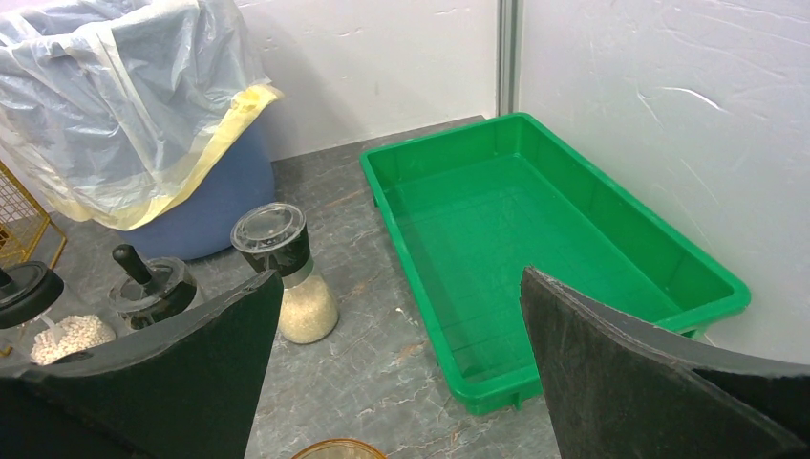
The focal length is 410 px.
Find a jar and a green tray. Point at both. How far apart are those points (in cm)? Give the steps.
Jar: pixel (268, 234), depth ≈ 33.1 cm
Green tray: pixel (496, 203), depth ≈ 53.2 cm
Difference across the image ≈ 23.1 cm
Depth difference = 53.2 - 33.1 = 20.1 cm
Distance = √(difference across the image² + depth difference²) = √(23.1² + 20.1²) = 30.6 cm
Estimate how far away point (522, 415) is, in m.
0.328
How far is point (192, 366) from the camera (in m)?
0.088
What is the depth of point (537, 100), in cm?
62.6
